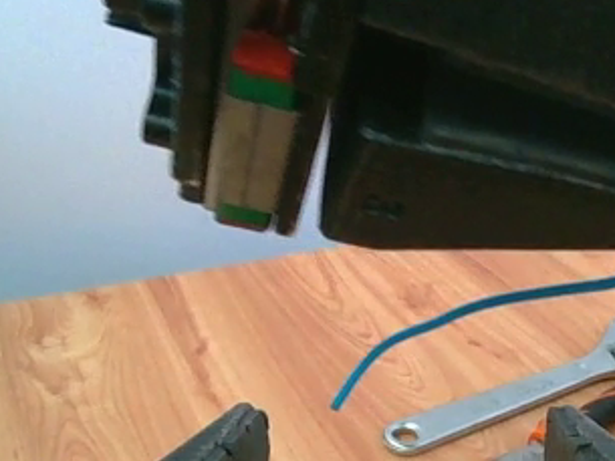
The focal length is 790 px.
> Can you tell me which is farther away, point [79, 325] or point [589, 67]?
point [79, 325]
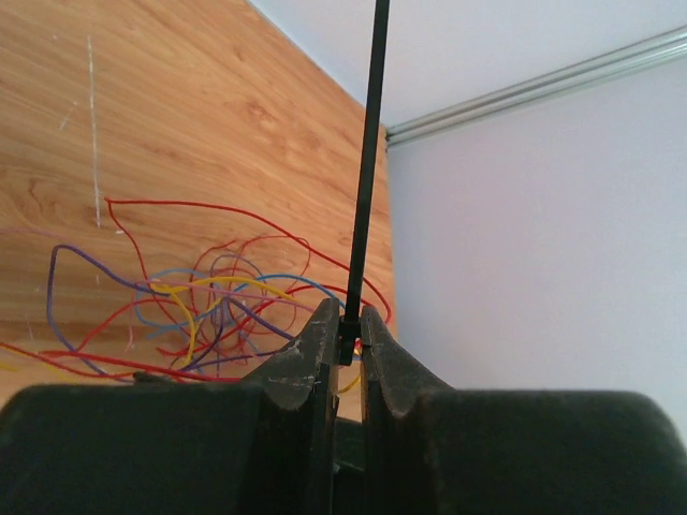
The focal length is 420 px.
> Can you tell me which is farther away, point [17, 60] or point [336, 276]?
point [336, 276]
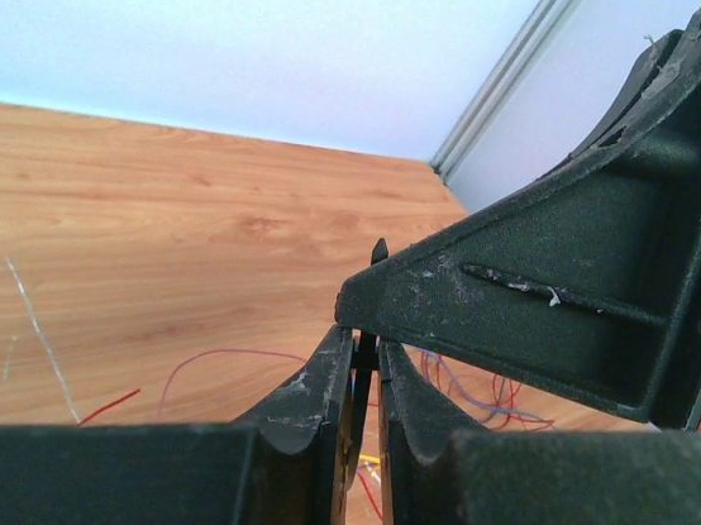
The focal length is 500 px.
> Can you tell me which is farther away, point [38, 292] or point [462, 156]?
point [462, 156]
